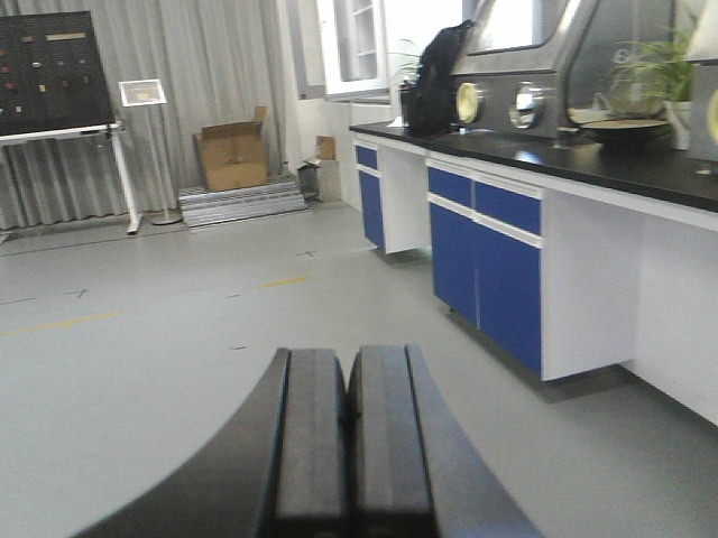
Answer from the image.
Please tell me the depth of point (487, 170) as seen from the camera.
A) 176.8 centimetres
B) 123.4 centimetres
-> A
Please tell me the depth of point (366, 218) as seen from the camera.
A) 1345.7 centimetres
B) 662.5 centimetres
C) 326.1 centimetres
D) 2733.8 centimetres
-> C
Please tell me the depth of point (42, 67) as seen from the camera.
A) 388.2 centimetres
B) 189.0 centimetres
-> A
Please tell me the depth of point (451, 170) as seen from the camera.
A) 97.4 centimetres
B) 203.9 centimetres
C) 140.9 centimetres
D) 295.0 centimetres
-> B
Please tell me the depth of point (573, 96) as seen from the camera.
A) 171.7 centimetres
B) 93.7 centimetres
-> A
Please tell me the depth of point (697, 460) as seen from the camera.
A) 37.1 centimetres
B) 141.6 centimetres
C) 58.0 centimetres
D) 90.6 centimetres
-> B
